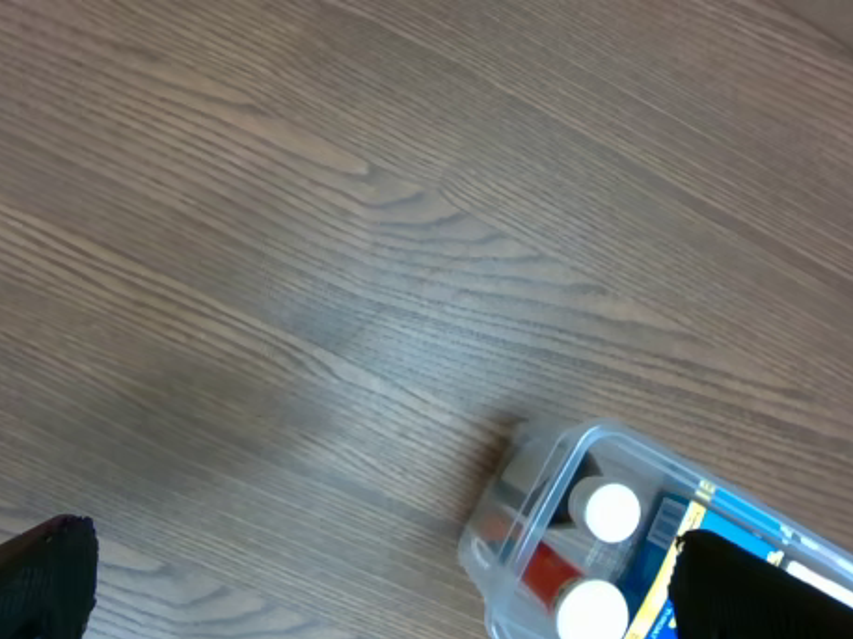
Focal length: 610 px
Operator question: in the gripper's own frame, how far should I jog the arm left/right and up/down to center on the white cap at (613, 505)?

The in-plane displacement from the gripper axis to the white cap at (613, 505) amounts to 11.5cm to the right and 13.5cm down.

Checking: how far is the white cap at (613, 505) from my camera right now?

Relative to the camera, the white cap at (613, 505) sits at a depth of 30.0cm.

